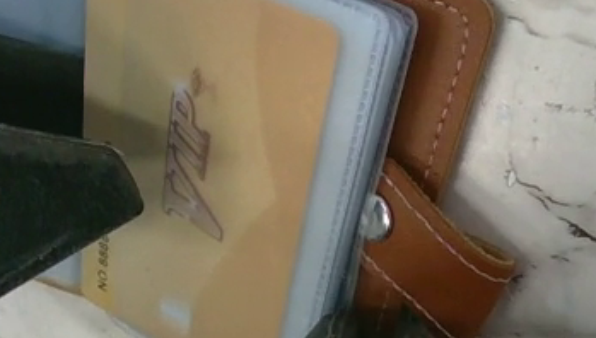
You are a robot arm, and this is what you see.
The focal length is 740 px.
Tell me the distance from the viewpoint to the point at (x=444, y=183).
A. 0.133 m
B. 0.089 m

A

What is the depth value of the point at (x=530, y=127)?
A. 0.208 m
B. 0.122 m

B

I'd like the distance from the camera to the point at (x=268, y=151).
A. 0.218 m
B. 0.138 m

B

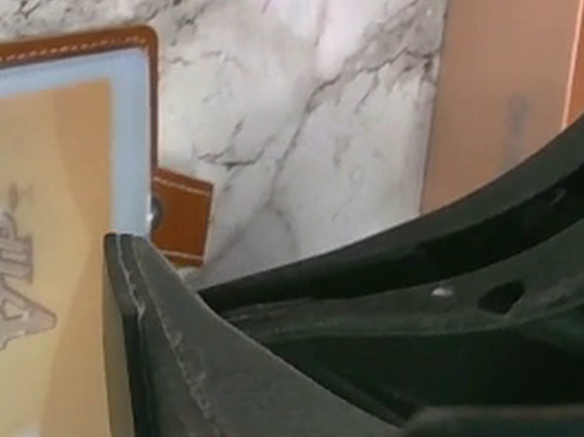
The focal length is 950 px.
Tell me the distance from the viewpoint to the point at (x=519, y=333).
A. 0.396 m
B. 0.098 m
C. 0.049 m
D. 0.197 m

D

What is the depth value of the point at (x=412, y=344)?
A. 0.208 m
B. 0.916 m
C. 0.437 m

A

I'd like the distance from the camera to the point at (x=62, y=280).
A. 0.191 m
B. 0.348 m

A

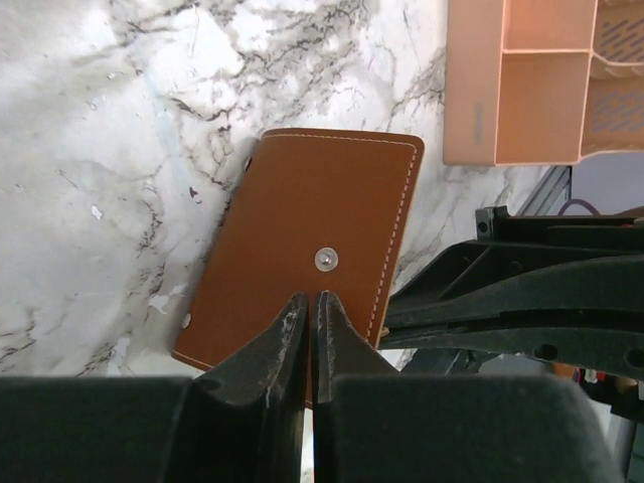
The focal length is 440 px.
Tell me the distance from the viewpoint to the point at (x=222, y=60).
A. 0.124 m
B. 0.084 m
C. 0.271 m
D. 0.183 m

D

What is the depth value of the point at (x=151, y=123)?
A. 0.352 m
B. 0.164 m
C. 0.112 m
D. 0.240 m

B

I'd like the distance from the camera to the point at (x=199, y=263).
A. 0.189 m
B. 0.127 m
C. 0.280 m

A

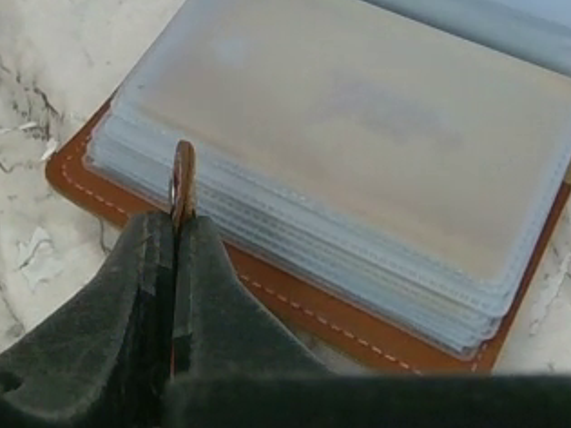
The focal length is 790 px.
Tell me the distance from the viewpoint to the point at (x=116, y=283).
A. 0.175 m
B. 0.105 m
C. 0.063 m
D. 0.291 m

B

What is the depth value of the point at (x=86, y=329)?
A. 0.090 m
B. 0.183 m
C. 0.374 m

A

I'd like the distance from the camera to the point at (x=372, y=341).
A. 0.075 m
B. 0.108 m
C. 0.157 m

C

